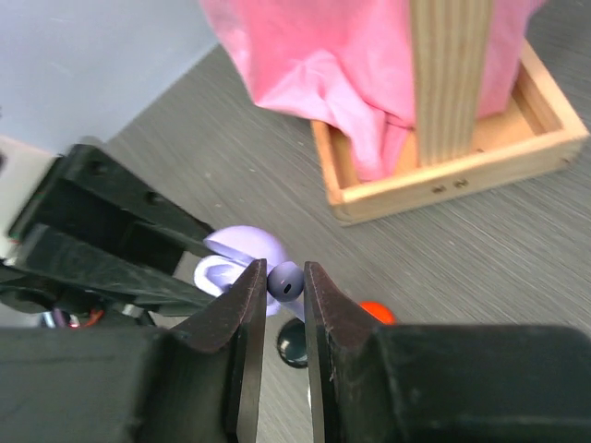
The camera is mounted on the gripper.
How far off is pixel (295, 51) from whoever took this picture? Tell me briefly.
The depth is 43 cm.
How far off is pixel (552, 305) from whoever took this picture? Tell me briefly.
The depth is 31 cm.
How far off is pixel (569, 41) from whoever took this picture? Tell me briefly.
The depth is 41 cm.
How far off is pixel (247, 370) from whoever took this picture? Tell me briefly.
The depth is 8 cm.
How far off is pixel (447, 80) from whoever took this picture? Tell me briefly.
The depth is 26 cm.
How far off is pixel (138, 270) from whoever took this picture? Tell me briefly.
The depth is 19 cm.
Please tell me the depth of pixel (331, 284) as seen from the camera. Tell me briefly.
Somewhere near 11 cm.
